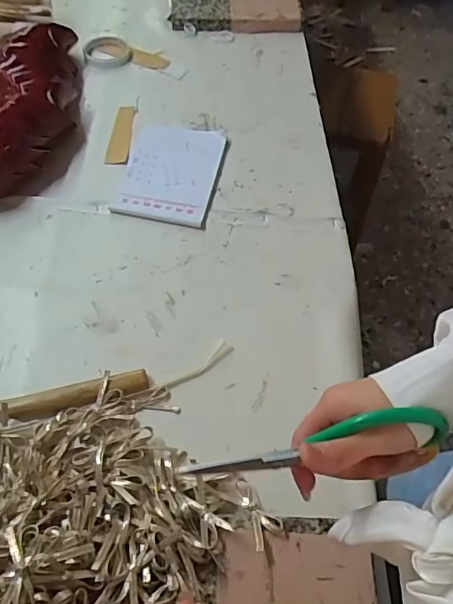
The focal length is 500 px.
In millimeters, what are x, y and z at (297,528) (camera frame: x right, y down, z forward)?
(72, 232, 503)

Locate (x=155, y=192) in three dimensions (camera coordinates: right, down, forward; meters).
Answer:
(-0.114, -0.175, 0.808)

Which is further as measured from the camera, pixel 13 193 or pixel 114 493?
pixel 13 193

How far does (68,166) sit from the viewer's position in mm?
847

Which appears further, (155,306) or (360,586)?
(155,306)

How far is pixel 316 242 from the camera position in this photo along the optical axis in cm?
76.3

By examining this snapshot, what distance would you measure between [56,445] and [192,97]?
2.359 feet

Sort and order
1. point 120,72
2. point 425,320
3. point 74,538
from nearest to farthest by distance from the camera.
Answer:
point 74,538, point 120,72, point 425,320

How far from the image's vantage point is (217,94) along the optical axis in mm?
994

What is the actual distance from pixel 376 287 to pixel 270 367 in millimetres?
1119

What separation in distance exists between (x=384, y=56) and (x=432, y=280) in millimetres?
1309

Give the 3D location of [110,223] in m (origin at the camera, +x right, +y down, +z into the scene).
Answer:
(-0.179, -0.121, 0.767)

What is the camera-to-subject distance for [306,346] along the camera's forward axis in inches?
25.77

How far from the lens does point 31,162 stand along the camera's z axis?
0.775 m

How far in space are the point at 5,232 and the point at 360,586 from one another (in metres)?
0.658

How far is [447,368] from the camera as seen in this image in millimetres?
344

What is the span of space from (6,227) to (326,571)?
2.091 ft

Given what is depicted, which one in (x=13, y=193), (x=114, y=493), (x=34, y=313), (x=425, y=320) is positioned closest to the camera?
(x=114, y=493)

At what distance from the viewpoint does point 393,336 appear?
1541 millimetres

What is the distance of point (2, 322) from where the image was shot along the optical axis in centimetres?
65.7

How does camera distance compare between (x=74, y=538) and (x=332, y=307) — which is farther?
(x=332, y=307)

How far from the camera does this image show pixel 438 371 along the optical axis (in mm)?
345

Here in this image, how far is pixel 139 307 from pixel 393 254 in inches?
50.74
